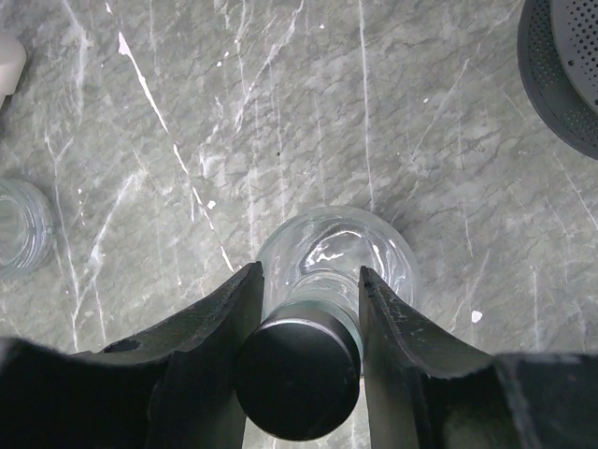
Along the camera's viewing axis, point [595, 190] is 300 millimeters out.
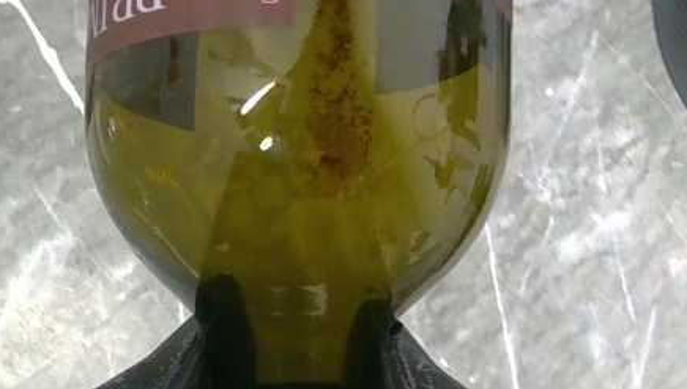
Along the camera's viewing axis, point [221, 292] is 109 millimeters out.
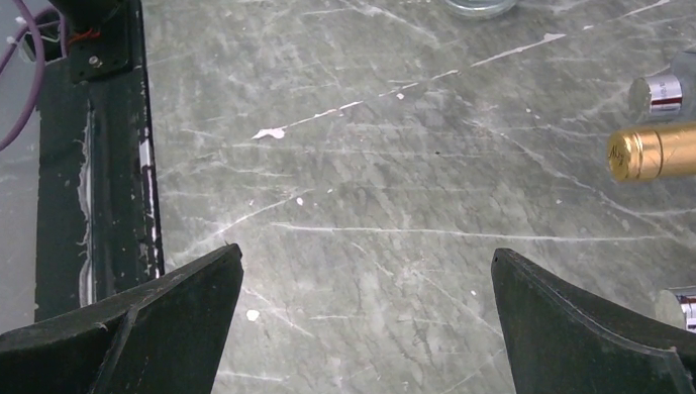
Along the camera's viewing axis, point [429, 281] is 351 millimeters out.
